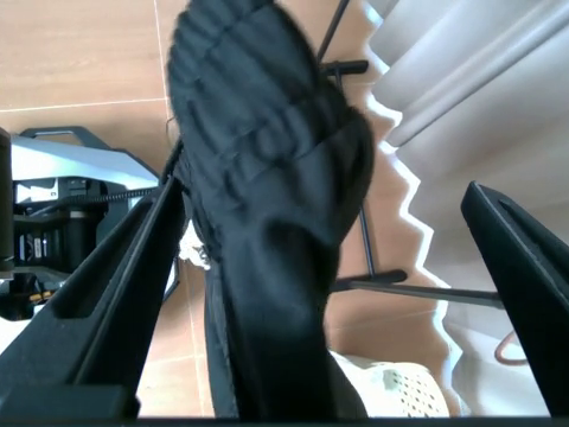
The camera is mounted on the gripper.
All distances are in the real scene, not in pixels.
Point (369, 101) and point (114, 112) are 823mm apart.
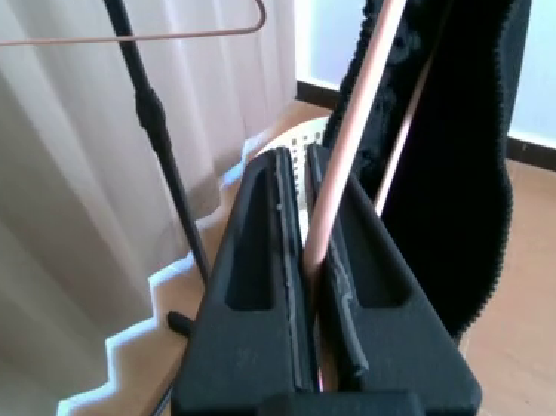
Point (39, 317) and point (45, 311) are 16mm apart.
